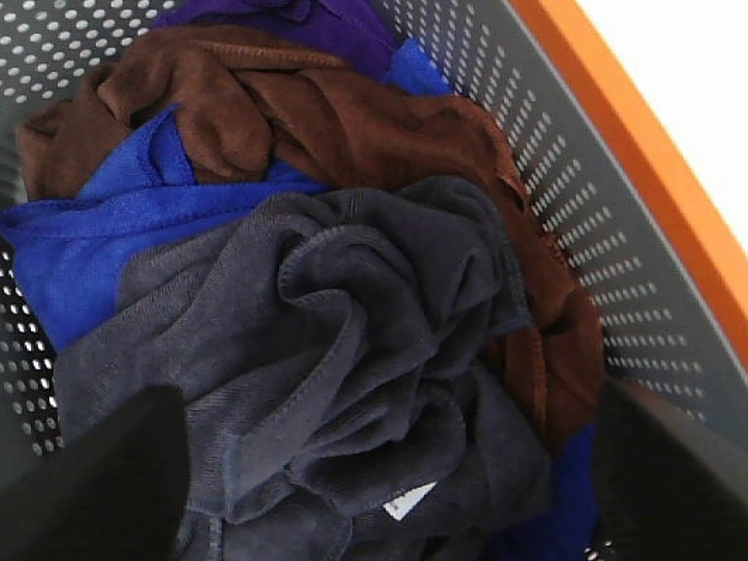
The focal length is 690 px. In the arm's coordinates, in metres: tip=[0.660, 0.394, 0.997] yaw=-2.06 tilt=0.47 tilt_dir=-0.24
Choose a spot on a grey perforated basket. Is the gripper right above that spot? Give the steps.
Grey perforated basket: at (531, 127)
Where the gripper would land: (428, 363)
Offset right in the image ≈ 0.041 m
Offset up in the image ≈ 0.095 m
Image right, in the arm's axes = (cos(yaw), sin(yaw)) = (cos(-2.06), sin(-2.06)) = (-0.470, -0.883)
Image up, in the arm's axes = (-sin(yaw), cos(yaw)) = (0.883, -0.470)
Move = offset right × image right + offset up × image up = 0.041 × (-0.470, -0.883) + 0.095 × (0.883, -0.470) = (0.065, -0.081) m
Target = tip + move = (0.660, 0.394) + (0.065, -0.081) = (0.725, 0.313) m
Length of the move = √(0.065² + (-0.081)²) = 0.104 m
Lined up (within 0.02 m)? 0.104 ≥ 0.02, so no
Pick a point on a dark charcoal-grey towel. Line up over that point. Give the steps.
Dark charcoal-grey towel: at (350, 351)
Where the gripper would land: (428, 363)
Offset right in the image ≈ -0.028 m
Offset up in the image ≈ 0.006 m
Image right, in the arm's axes = (cos(yaw), sin(yaw)) = (cos(-2.06), sin(-2.06)) = (-0.470, -0.883)
Image up, in the arm's axes = (-sin(yaw), cos(yaw)) = (0.883, -0.470)
Move = offset right × image right + offset up × image up = -0.028 × (-0.470, -0.883) + 0.006 × (0.883, -0.470) = (0.018, 0.022) m
Target = tip + move = (0.660, 0.394) + (0.018, 0.022) = (0.678, 0.416) m
Length of the move = √(0.018² + 0.022²) = 0.028 m
Already lined up (within 0.02 m)? 0.028 ≥ 0.02, so no
